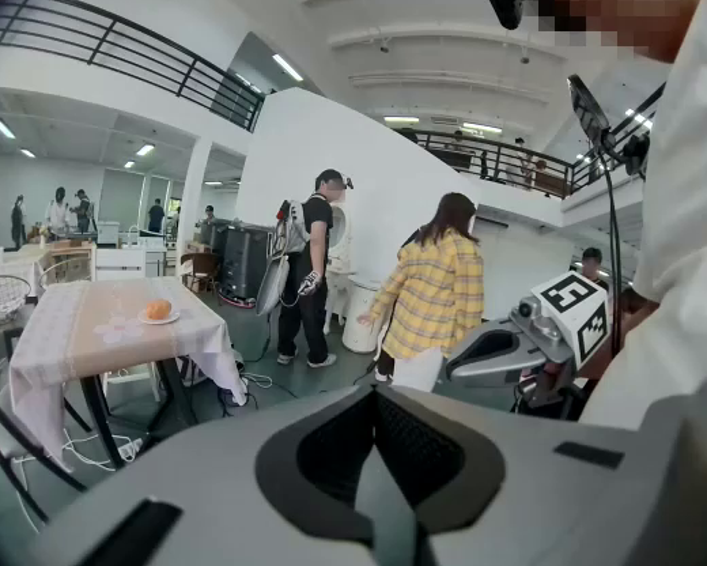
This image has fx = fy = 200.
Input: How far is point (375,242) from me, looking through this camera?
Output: 2.51 meters
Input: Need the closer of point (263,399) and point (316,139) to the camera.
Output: Point (263,399)
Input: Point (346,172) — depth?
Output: 2.59 meters
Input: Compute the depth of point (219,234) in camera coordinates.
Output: 2.77 meters
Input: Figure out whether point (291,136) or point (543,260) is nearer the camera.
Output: Point (291,136)
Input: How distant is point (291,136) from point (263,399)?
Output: 3.62 meters
